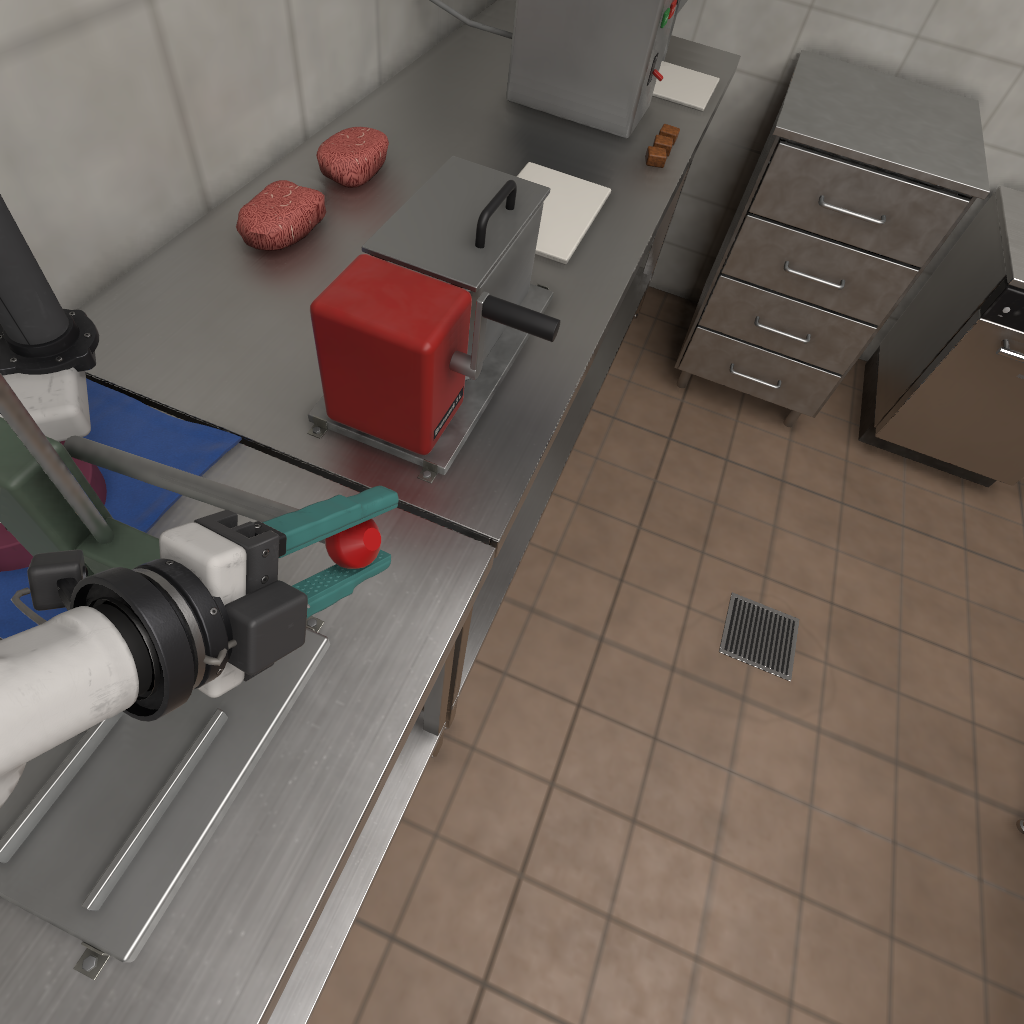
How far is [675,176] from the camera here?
53.58 inches

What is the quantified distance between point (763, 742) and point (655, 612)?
41.6 centimetres

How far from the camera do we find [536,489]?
1723 millimetres

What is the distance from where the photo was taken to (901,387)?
2.083 metres

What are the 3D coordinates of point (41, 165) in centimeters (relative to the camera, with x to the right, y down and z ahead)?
(-58.7, -43.2, 80.0)

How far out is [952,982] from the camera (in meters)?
1.360

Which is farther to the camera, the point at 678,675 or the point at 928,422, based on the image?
the point at 928,422

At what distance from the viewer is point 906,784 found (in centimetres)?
159.2

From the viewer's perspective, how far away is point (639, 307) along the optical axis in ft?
8.104

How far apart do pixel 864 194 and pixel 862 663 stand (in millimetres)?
1229

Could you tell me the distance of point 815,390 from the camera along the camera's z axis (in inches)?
81.45

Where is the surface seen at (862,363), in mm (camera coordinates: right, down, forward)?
(1387, -588, 2537)

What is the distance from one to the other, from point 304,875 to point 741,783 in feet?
4.171

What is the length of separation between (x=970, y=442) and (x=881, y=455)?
27.0 centimetres

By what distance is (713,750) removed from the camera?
158.0 centimetres

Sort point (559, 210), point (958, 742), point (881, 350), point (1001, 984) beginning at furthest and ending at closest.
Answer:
point (881, 350), point (958, 742), point (1001, 984), point (559, 210)

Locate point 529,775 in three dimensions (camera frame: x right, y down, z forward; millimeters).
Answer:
(41, 614, 1493)

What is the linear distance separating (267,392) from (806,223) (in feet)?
4.990

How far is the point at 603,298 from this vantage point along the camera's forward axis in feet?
3.567

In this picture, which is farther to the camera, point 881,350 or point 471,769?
point 881,350

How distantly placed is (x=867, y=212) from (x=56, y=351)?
5.889ft

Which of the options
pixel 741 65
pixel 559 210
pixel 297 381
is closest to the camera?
pixel 297 381

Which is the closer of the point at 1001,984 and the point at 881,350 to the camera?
the point at 1001,984
